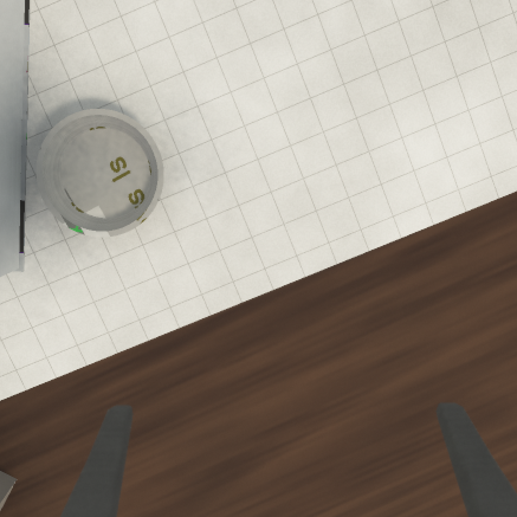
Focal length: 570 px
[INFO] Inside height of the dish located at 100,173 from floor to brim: 1.0 cm
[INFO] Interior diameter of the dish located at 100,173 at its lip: 5.0 cm
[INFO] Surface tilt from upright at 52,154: 25°
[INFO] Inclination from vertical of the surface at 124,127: 29°
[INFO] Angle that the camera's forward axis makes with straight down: 9°
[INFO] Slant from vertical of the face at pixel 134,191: 90°
